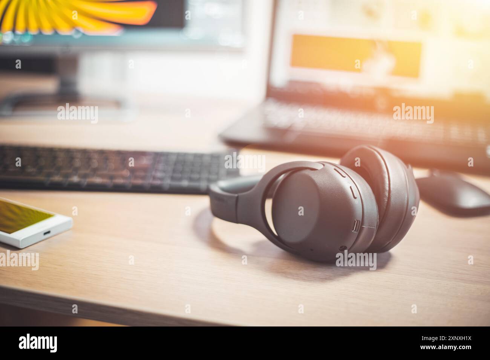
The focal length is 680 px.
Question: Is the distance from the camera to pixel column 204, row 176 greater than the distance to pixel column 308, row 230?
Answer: yep

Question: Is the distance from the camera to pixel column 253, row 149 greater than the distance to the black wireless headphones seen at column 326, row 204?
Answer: yep

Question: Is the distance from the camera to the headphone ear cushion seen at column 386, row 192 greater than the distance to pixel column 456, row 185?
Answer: nope

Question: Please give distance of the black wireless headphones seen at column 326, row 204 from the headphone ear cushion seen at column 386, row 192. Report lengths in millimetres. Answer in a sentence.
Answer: Measured point to point, the black wireless headphones seen at column 326, row 204 and the headphone ear cushion seen at column 386, row 192 are 56 millimeters apart.

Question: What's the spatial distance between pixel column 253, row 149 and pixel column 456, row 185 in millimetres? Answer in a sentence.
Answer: Measured in 3D, the distance from pixel column 253, row 149 to pixel column 456, row 185 is 262 millimeters.

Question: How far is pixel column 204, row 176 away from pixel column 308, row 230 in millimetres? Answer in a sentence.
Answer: The estimated distance from pixel column 308, row 230 to pixel column 204, row 176 is 181 millimeters.

